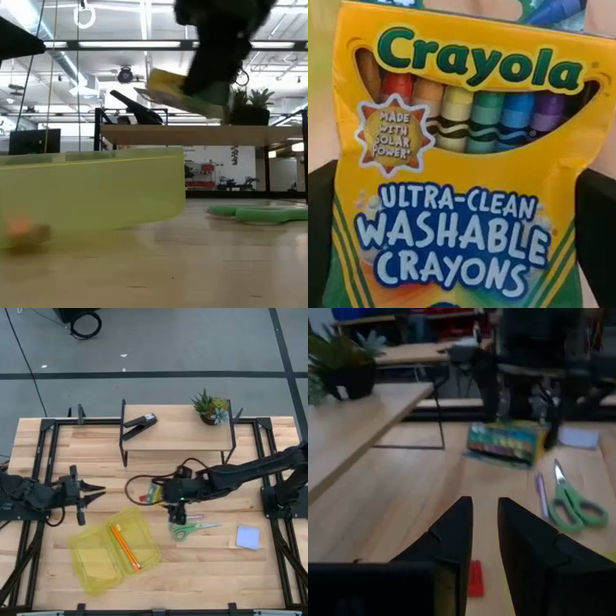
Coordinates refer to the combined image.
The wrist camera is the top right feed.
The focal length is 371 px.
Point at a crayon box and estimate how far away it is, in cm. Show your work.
Location: (463, 154)
Edge pixels: (338, 136), (599, 150)
Span in the image = √((599 − 338)² + (150 − 136)²) = 261 px
Actual span ≈ 6.1 cm
Distance = focal length × actual span / span in the image = 371 × 6.1 / 261 = 8.7 cm
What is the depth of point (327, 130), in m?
0.249
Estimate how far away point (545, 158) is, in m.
0.086
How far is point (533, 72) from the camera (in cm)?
8.3
